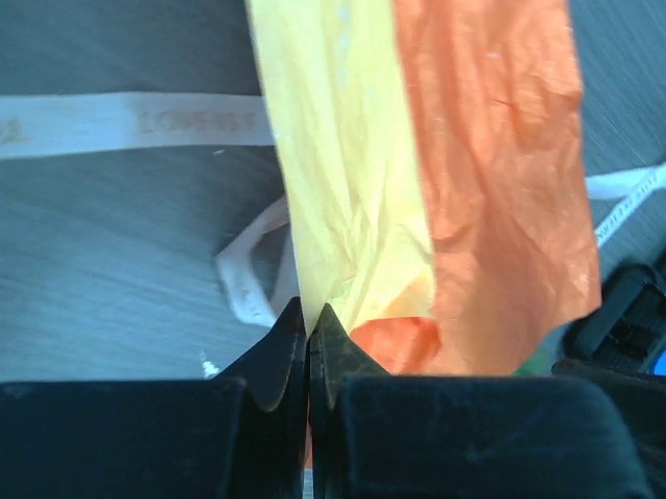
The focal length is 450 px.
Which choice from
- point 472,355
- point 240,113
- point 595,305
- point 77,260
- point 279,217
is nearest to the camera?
point 77,260

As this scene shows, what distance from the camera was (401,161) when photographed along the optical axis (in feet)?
0.74

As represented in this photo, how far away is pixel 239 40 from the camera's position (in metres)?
0.22

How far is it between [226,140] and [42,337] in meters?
0.13

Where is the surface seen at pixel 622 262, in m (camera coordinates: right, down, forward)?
(0.308, 0.014, 0.488)

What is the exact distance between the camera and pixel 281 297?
275mm

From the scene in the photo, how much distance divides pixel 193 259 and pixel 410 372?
14.5 cm

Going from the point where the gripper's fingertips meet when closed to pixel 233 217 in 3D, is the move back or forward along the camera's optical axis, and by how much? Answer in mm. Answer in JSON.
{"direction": "forward", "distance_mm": 97}

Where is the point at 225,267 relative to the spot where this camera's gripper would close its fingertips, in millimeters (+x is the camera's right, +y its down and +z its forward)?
(-52, -8, 102)

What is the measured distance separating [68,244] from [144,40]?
3.98 inches

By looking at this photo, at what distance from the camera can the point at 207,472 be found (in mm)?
30

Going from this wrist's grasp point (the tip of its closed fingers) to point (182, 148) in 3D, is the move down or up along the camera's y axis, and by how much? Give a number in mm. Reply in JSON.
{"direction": "up", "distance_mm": 69}

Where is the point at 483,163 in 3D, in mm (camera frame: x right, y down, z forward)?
(97, -56, 296)

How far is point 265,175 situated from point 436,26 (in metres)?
0.13

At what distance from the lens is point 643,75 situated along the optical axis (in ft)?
1.34

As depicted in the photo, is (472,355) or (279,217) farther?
(472,355)

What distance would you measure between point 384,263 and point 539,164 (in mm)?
161

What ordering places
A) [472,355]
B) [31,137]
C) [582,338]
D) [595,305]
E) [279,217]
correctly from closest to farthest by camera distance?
[31,137]
[279,217]
[472,355]
[595,305]
[582,338]

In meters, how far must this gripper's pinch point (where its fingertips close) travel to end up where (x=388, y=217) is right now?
0.09

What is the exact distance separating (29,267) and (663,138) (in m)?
0.55

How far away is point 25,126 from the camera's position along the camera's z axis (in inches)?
7.26

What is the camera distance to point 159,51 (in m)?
0.20

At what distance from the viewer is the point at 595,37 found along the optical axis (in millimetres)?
360

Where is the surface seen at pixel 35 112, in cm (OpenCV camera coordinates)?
(-12.7, -5.8, 18.5)

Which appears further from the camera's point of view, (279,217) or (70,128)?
(279,217)

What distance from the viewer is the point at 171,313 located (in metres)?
0.24

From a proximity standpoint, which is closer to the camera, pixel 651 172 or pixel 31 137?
pixel 31 137
